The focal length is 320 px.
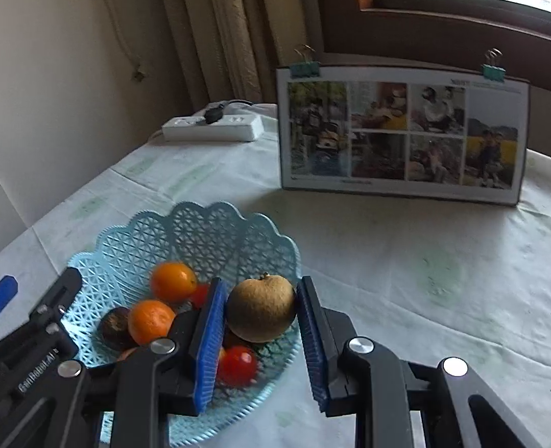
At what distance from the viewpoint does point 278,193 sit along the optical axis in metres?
0.374

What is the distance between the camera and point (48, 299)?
149mm

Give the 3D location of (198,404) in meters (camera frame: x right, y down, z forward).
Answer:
(-0.018, 0.043, 0.064)

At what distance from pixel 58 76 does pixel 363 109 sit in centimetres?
71.0

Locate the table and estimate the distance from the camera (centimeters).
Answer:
[469, 304], 22.1 centimeters

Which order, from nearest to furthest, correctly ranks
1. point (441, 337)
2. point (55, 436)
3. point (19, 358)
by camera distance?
point (55, 436) < point (19, 358) < point (441, 337)

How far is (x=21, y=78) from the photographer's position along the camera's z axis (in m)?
0.491

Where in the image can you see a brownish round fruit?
(262,307)

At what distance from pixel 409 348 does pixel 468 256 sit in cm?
11.4

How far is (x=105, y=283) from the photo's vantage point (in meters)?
0.261

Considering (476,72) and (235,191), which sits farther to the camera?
(235,191)

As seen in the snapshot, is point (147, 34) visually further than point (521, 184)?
Yes

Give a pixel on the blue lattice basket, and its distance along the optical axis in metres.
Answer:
(213, 232), 0.284 metres

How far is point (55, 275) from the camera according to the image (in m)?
0.311

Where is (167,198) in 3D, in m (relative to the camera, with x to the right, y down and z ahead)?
(-0.143, -0.032, 0.397)

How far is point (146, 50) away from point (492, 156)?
2.771 feet

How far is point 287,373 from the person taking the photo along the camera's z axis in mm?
209

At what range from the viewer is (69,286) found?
0.168 m

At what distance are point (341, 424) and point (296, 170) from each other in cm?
27.3

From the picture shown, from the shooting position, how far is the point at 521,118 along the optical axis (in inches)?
9.91
